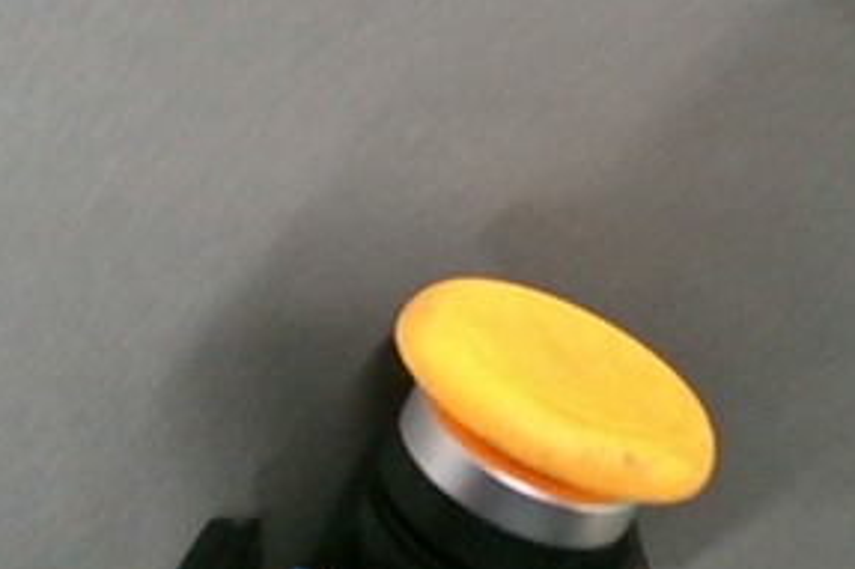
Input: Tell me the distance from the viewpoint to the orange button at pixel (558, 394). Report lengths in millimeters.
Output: 127 mm.
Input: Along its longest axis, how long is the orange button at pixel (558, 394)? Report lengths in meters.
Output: 0.039 m.
